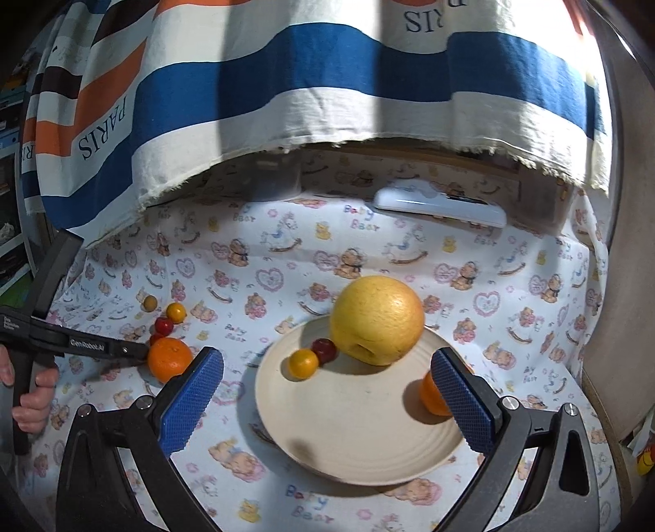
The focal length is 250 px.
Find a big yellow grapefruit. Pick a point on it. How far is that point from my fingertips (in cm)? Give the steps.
Where the fingertips would meet: at (329, 345), depth: about 12.9 cm
Big yellow grapefruit: at (378, 318), depth: about 20.1 cm
Ahead = object depth - fingertip depth = 20.1 - 12.9 = 7.2 cm
Right of the fingertips: about 4.1 cm
Down from the fingertips: about -0.2 cm
Distance = sqrt(ahead^2 + right^2 + down^2) = sqrt(7.2^2 + 4.1^2 + (-0.2)^2) = 8.3 cm
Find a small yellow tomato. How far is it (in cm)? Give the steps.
Pixel: (303, 362)
Edges: (291, 375), (314, 352)
Span in pixels = sqrt((314 - 291)^2 + (375 - 352)^2) = 33 px
Real span: about 3.0 cm
Distance from the camera = focal length * real span / span in pixels = 250 * 3.0 / 33 = 22.7 cm
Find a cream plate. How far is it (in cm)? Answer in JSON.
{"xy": [355, 423], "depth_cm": 18.2}
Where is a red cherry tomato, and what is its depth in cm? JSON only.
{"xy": [164, 325], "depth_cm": 26.0}
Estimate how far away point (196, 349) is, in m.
0.256
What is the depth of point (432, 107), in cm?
21.7
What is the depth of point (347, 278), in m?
0.280
